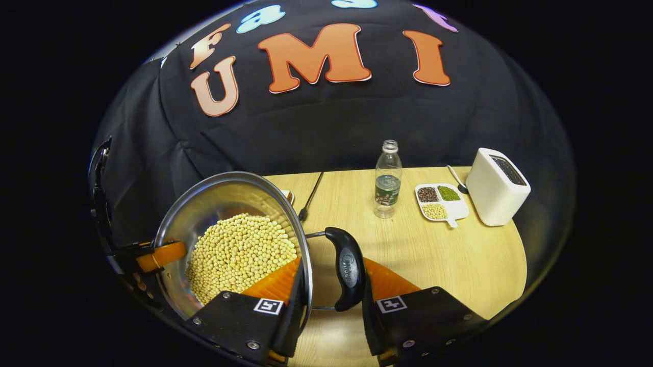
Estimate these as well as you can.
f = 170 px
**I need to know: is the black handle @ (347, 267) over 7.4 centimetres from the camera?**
Yep.

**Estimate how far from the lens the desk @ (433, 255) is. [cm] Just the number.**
27.7

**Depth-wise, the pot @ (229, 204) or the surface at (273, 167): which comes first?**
pot @ (229, 204)

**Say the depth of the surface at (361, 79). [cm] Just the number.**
39.8

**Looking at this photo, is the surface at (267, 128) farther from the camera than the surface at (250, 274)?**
Yep.

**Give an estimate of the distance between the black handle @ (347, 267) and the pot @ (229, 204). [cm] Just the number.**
19.8

